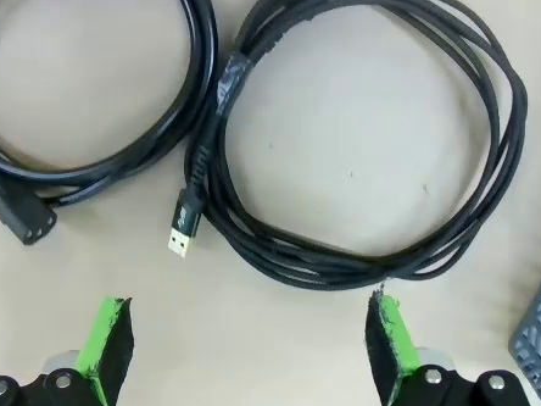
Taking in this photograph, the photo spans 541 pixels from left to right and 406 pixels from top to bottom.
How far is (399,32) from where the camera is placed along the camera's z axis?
0.211 m

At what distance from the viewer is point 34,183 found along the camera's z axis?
208mm

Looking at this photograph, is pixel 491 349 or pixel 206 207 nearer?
pixel 206 207

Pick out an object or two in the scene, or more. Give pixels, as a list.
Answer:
- power cable (17, 215)
- USB cable (208, 138)

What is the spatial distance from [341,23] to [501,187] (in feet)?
0.398

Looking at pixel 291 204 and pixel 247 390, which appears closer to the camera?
pixel 291 204

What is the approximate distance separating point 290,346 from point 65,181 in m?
0.164

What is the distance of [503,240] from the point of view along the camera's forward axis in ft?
0.827

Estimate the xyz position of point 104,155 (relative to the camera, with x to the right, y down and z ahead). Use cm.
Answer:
(-8.9, -2.5, 22.3)

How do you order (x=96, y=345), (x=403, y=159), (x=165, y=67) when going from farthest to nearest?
(x=403, y=159) > (x=165, y=67) > (x=96, y=345)

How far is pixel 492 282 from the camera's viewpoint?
0.855 feet

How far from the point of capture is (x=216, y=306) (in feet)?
0.831

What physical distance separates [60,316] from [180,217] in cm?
11.5

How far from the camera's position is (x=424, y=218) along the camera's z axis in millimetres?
243

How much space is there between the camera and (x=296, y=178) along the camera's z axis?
0.232 metres

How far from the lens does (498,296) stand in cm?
26.4

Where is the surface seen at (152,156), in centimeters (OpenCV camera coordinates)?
(-6.0, -2.3, 21.8)

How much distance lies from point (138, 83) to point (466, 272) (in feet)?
0.727
